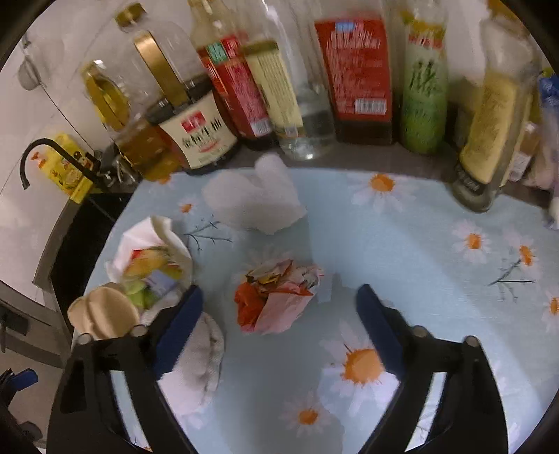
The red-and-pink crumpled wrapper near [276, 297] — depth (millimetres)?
124 millimetres

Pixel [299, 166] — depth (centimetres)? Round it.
22 centimetres

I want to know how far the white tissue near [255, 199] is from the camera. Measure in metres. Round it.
0.16 metres

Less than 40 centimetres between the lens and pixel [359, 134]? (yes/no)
Yes

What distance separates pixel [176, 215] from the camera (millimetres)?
249 millimetres

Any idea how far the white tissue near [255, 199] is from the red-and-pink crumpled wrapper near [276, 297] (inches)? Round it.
3 inches

